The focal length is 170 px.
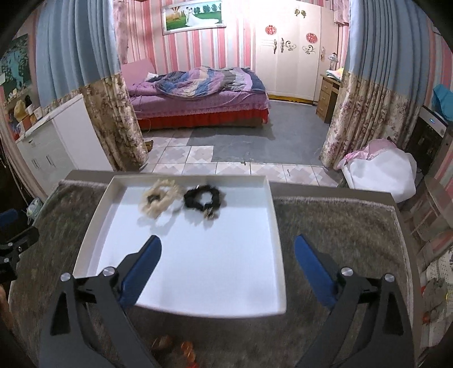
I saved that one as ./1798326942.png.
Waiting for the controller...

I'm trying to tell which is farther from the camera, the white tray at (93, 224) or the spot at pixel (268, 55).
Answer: The spot at pixel (268, 55) is the farther one.
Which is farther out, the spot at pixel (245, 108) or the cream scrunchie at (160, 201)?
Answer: The spot at pixel (245, 108) sits farther back.
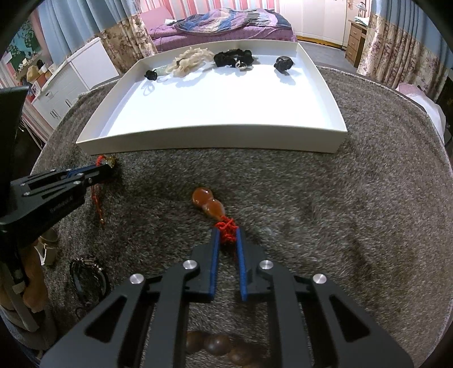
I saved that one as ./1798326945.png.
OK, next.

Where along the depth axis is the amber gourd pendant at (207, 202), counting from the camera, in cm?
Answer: 14.1 centimeters, roughly.
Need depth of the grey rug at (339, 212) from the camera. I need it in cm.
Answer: Around 12.6 centimeters.
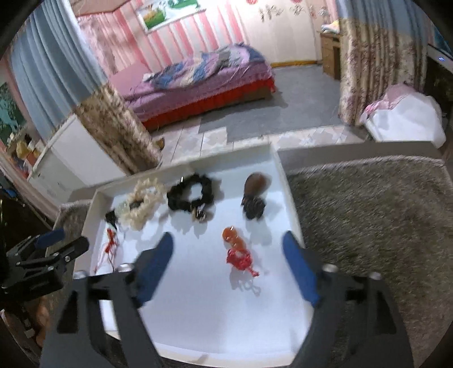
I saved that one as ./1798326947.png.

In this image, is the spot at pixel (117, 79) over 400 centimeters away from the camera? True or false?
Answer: false
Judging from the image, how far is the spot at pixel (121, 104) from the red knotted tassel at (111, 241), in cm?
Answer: ~132.0 centimeters
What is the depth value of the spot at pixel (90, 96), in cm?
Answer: That's 95.9 centimeters.
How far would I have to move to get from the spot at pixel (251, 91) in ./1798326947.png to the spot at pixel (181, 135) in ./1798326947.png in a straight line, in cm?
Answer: Looks like 92.6 centimeters.
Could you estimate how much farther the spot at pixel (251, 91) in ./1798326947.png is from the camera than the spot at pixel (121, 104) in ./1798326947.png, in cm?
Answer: The spot at pixel (251, 91) in ./1798326947.png sits 63.2 centimeters further back.
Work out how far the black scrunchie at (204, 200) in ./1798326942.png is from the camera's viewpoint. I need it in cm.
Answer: The depth is 32.4 centimeters.
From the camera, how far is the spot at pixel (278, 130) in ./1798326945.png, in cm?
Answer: Close to 13.6 centimeters.
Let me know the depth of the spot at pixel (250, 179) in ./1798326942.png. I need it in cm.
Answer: That's 33.2 centimeters.
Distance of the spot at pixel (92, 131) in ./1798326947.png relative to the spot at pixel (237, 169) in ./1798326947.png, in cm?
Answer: That's roughly 141.7 centimeters.
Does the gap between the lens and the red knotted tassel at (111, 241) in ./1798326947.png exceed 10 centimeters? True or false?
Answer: true
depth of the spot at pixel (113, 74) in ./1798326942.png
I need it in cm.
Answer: Approximately 92.4 centimeters.
